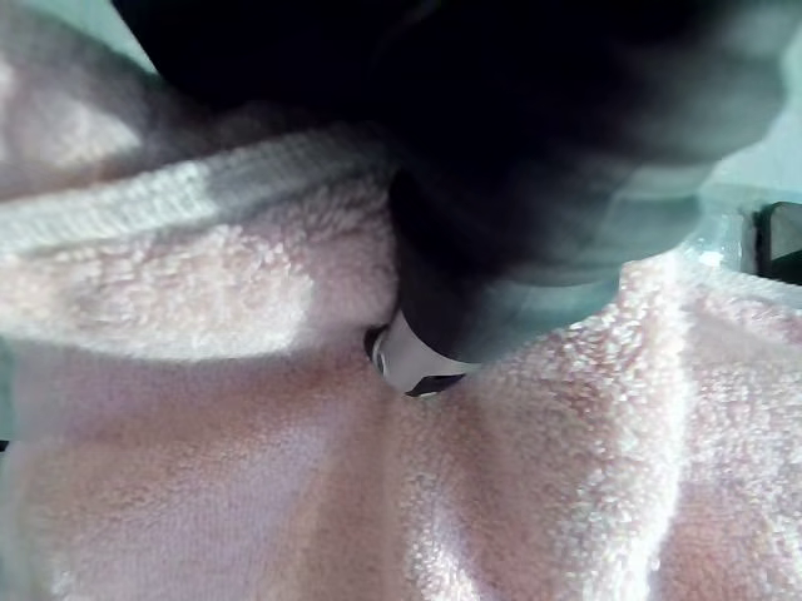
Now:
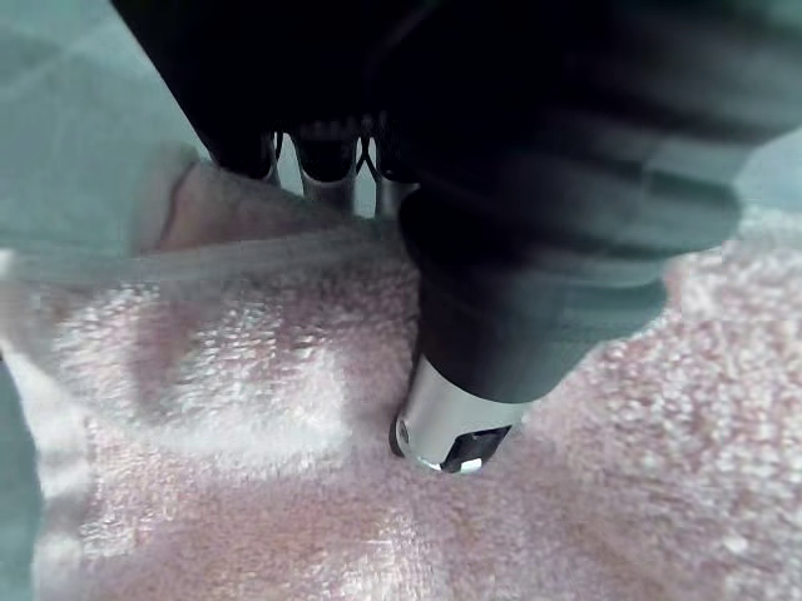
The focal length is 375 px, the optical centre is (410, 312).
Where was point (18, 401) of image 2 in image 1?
out of view
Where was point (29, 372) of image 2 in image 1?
out of view
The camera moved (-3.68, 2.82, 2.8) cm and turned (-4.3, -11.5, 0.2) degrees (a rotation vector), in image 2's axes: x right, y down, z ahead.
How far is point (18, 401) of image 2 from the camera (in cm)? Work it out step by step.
Same point in image 1: out of view, so can't triangulate
Estimated depth ≈ 11.2 cm
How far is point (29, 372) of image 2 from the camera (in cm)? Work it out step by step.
Same point in image 1: out of view, so can't triangulate
Estimated depth ≈ 14.3 cm
